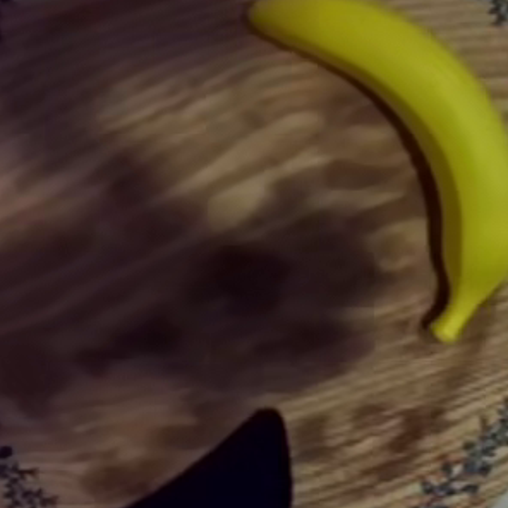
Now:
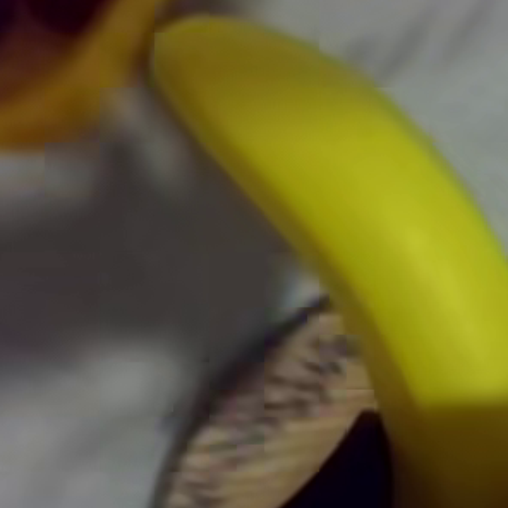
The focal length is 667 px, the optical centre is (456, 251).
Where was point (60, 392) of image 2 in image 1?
out of view
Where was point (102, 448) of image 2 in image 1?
out of view
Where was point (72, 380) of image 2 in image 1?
out of view
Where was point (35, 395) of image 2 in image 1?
out of view
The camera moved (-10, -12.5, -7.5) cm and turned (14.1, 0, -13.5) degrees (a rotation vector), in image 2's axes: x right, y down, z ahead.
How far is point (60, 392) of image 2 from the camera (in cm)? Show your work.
Match in image 1: out of view, so can't triangulate
Estimated depth ≈ 27.6 cm
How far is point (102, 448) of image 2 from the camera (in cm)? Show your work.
Match in image 1: out of view, so can't triangulate
Estimated depth ≈ 28.2 cm
